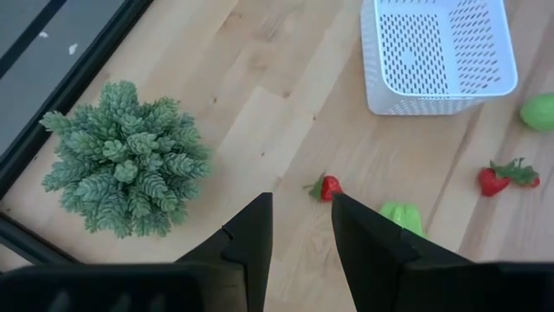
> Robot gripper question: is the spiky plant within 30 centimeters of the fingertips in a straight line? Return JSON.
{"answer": true}
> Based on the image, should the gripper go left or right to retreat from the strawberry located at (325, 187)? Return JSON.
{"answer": "left"}
